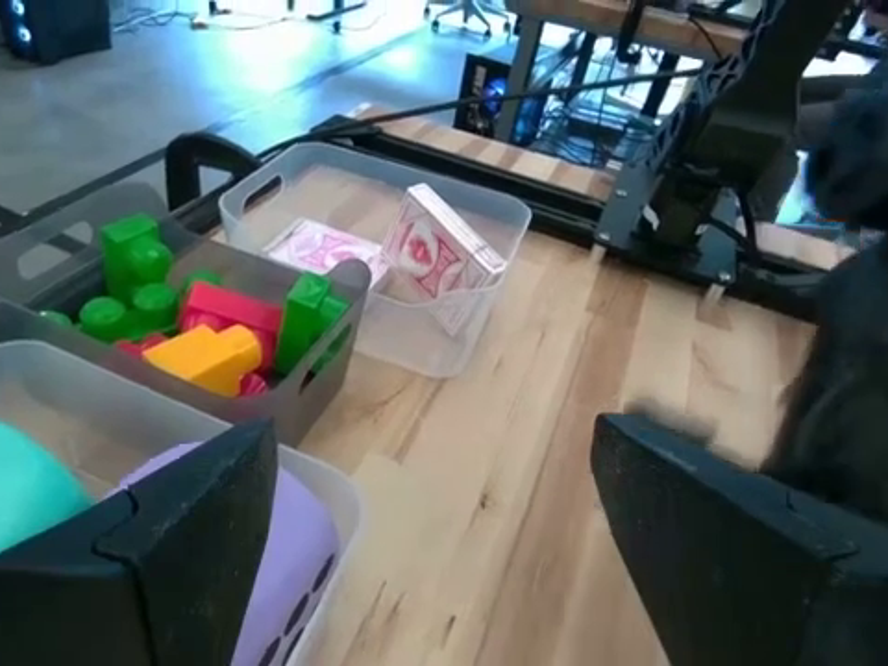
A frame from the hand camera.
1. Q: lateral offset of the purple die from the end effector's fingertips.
1.7 inches to the left.
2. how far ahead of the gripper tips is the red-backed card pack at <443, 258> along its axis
12.7 inches.
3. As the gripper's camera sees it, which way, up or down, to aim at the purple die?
Down.
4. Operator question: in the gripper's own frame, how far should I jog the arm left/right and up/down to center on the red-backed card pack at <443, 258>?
1.0 inches to the right, then 1.4 inches down.
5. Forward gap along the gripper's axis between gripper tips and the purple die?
3.1 inches.
